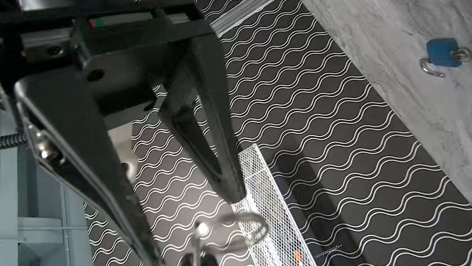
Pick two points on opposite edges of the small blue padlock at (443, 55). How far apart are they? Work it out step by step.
True size: about 4.4 cm
Edges: (433, 39), (450, 67)
Size in pixels = sqrt((450 - 433)^2 + (67 - 39)^2) = 33 px
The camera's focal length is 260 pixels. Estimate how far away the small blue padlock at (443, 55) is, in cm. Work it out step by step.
Depth = focal length * true size / size in pixels = 260 * 4.4 / 33 = 34.7 cm
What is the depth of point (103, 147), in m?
0.09
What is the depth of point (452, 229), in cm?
51.4
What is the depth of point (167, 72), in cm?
14.1
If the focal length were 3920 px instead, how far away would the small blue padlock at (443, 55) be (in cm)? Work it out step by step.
Depth = focal length * true size / size in pixels = 3920 * 4.4 / 33 = 522.7 cm
